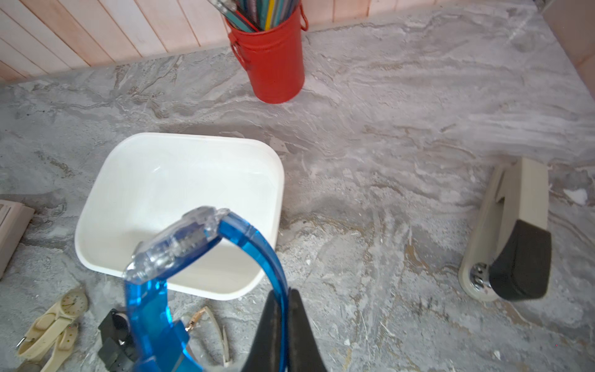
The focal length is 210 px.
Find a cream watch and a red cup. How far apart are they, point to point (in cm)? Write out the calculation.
Cream watch: pixel (52, 331), depth ≈ 26.2 cm
Red cup: pixel (267, 52), depth ≈ 26.4 cm
Difference across the image ≈ 42.7 cm
Depth difference = 26.4 − 26.2 = 0.2 cm
Total distance = √(difference across the image² + depth difference²) = √(42.7² + 0.2²) = 42.7 cm
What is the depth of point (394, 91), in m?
0.317
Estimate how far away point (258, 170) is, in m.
0.297
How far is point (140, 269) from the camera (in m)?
0.078
